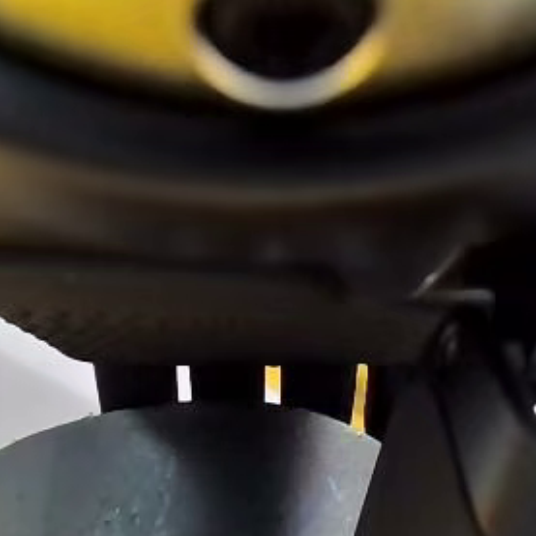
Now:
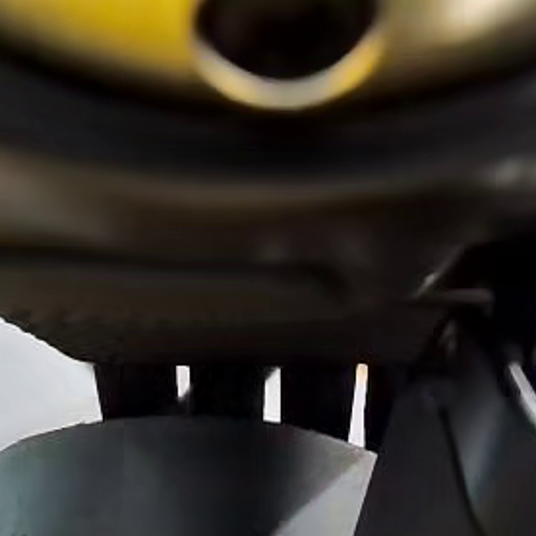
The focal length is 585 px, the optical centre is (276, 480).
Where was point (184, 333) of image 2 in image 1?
on the gripper
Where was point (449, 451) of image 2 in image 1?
on the gripper
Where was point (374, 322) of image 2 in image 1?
on the gripper
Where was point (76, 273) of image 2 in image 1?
on the gripper
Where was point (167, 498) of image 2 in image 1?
moved
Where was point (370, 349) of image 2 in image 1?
on the gripper
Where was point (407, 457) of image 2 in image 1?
on the gripper
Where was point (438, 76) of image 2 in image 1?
on the gripper
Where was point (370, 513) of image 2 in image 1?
on the gripper
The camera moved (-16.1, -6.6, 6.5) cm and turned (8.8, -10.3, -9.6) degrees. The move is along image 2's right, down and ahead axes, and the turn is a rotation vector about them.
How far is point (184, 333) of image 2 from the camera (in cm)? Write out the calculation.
Same point in image 1: it moves with the camera, so can't triangulate
Depth ≈ 7.1 cm
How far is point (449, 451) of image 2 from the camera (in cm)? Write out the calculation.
Same point in image 1: it moves with the camera, so can't triangulate
Depth ≈ 5.7 cm
